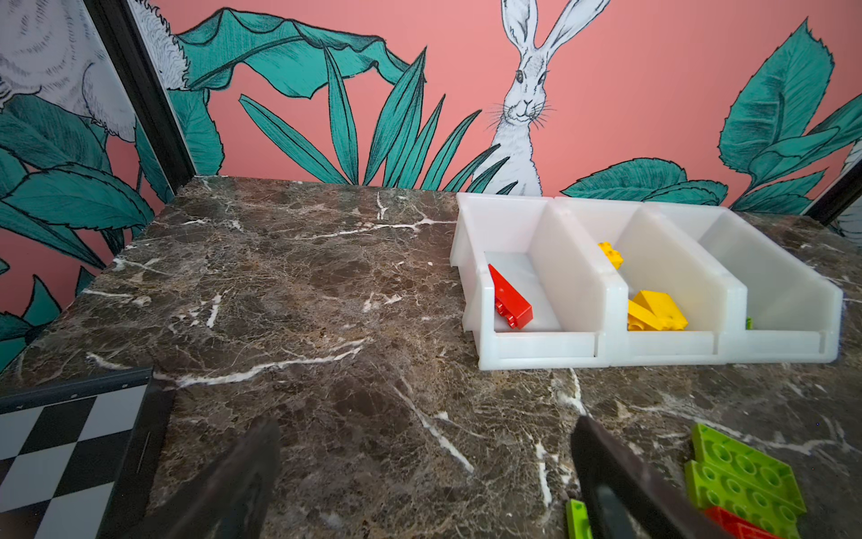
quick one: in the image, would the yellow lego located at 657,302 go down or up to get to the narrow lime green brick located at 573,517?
down
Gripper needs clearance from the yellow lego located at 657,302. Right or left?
left
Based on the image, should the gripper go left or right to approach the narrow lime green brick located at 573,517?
right
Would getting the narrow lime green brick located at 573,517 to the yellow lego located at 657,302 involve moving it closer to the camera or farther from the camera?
farther
